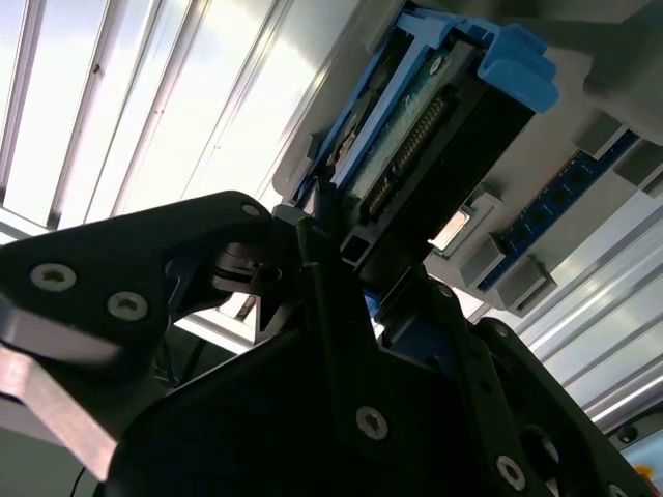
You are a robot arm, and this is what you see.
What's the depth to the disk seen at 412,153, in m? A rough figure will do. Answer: Approx. 0.11 metres
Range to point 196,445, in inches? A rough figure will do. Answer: Approx. 2 inches
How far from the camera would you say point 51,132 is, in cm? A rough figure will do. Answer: Approx. 27 centimetres
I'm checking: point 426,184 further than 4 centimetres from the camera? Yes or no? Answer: Yes
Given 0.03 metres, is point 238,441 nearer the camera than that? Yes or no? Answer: No
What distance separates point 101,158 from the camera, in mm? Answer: Approx. 281 millimetres
